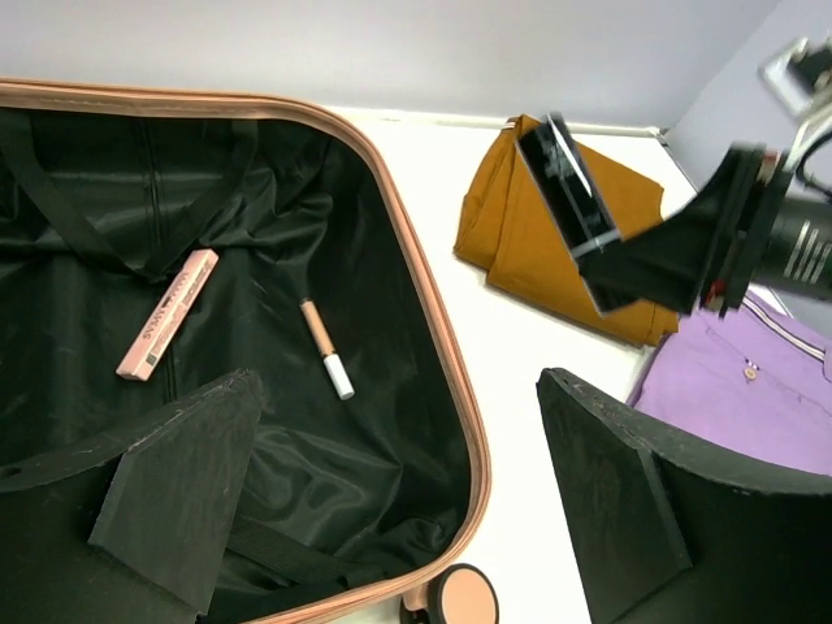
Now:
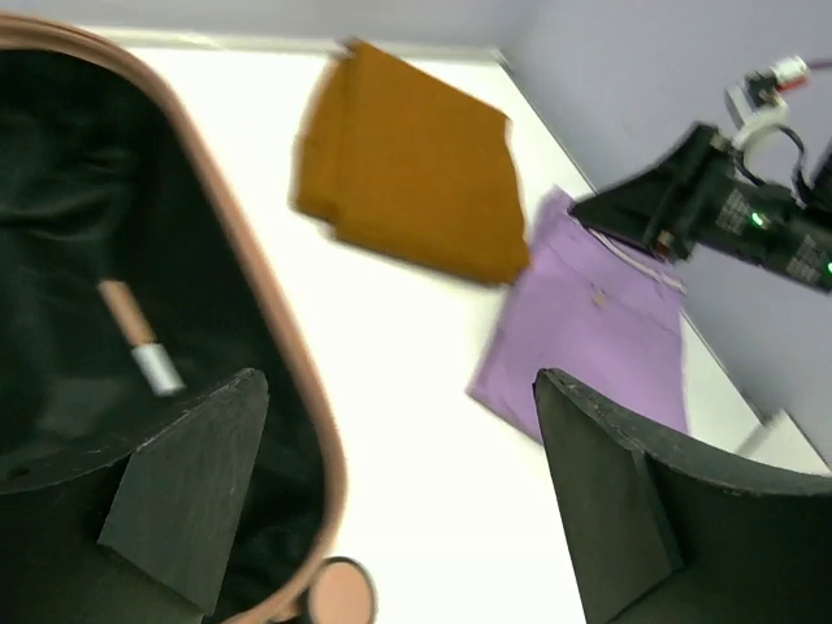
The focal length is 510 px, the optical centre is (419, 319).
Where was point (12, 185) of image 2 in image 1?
[252, 219]
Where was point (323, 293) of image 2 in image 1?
[474, 331]
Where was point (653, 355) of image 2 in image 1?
[815, 441]
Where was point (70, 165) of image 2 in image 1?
[291, 207]
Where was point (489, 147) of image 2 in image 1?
[642, 214]
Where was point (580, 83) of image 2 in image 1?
hidden
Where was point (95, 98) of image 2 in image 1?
[318, 157]
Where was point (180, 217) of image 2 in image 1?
[368, 252]
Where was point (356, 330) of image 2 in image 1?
[501, 369]
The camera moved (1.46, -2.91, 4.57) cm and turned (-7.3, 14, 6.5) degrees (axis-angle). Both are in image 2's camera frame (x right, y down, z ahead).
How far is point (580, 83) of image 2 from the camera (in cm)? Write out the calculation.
Match in image 1: hidden, so can't triangulate
Depth ≈ 82.9 cm
